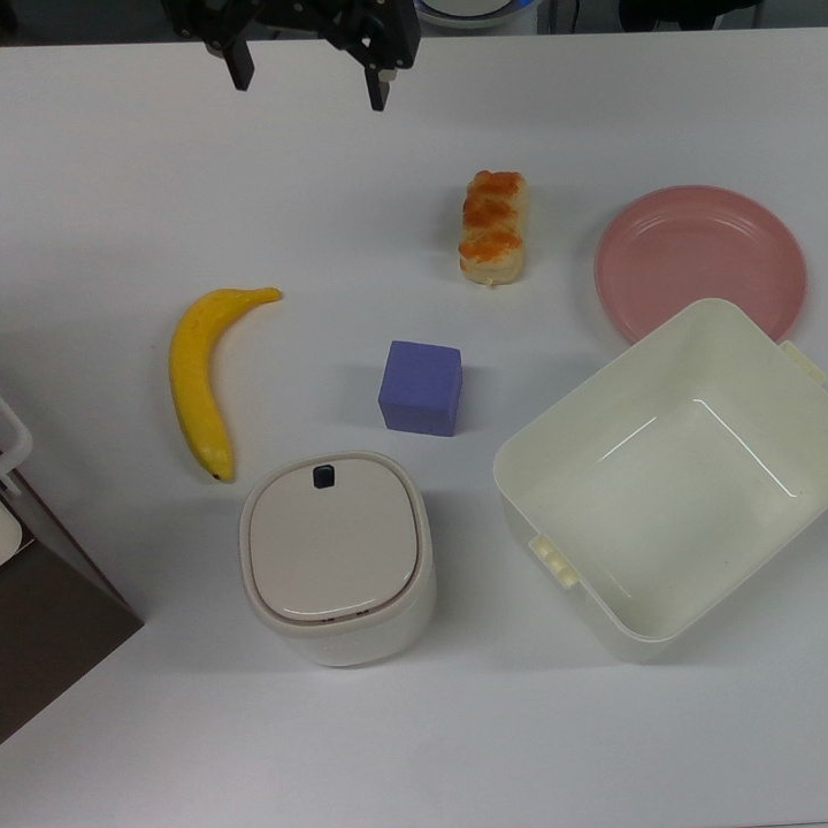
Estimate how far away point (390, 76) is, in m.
0.658
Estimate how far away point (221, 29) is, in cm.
63.0
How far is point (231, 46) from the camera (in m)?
0.651
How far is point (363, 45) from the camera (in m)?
0.624
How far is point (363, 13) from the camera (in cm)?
62.8
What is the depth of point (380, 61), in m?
0.632
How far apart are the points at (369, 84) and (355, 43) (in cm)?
3.7
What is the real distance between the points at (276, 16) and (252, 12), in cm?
1.6
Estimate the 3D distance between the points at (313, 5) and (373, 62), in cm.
5.1
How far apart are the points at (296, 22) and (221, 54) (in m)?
0.071
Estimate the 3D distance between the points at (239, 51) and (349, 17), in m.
0.086
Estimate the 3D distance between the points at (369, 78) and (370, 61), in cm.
1.7
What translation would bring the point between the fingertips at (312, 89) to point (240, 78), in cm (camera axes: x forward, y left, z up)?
-1.2, 4.4, 0.3
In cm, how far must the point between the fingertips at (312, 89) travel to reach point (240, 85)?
4.6
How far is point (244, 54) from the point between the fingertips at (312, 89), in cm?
4.7
